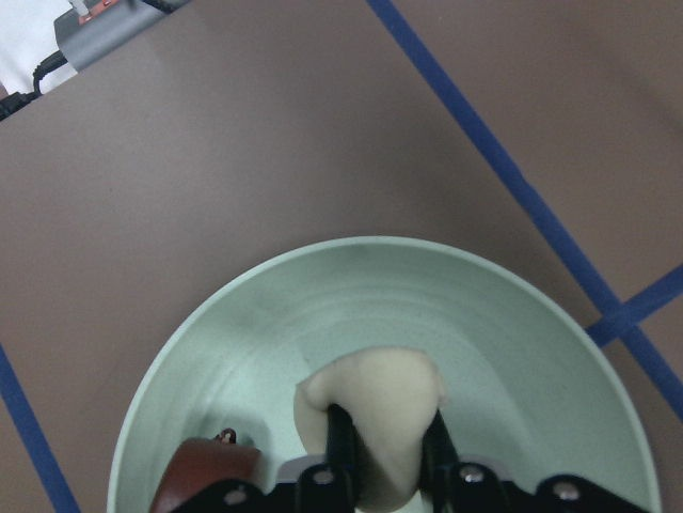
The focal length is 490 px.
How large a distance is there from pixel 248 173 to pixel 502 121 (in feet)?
0.40

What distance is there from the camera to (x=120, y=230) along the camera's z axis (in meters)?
0.24

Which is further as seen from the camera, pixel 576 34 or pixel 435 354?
pixel 576 34

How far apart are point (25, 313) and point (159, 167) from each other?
94 millimetres

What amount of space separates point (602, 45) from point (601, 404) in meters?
0.17

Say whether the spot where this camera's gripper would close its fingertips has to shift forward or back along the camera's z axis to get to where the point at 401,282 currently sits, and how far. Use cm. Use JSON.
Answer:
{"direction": "forward", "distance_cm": 5.1}

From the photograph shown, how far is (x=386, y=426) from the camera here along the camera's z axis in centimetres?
14.3

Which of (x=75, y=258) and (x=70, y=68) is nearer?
(x=75, y=258)

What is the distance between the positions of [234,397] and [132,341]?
0.06 m

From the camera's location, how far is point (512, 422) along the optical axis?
0.20 meters

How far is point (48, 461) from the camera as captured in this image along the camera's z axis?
22.0cm

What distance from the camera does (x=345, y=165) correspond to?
23.5cm

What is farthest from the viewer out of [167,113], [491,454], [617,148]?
[167,113]

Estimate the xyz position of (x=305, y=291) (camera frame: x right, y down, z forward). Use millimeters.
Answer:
(-17, 15, 213)

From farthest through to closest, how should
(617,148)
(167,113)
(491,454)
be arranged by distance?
(167,113) > (617,148) > (491,454)

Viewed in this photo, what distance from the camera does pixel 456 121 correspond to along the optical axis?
9.25 inches

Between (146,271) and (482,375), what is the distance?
16.0 centimetres

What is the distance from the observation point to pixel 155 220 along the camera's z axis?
0.779ft

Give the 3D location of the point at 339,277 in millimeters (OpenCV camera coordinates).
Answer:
(-3, 9, 211)

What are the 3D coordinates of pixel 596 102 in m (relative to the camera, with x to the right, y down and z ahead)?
(0.117, -0.072, 0.230)

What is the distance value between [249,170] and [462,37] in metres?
0.12

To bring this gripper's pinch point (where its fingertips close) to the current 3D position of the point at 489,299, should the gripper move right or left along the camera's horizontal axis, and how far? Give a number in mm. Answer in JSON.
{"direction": "right", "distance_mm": 47}

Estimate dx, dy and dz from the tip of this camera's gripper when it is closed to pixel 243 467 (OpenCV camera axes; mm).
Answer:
(-50, 20, 22)

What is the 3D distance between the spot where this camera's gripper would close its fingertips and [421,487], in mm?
22

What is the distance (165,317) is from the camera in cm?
22.8

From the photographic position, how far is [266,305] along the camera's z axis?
211mm
